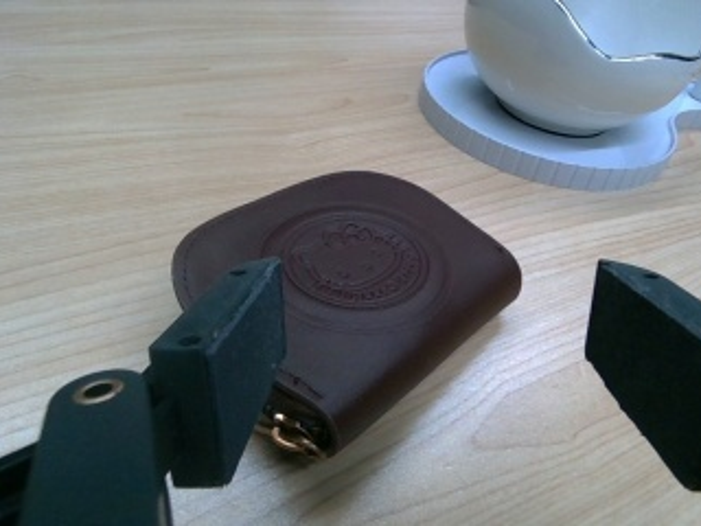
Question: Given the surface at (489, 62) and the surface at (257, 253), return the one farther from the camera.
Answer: the surface at (489, 62)

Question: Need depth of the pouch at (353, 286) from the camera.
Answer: approximately 0.151 metres

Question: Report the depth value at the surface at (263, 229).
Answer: approximately 0.166 metres

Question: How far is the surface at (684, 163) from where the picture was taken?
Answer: approximately 0.291 metres

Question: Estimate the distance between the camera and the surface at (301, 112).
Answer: approximately 0.288 metres

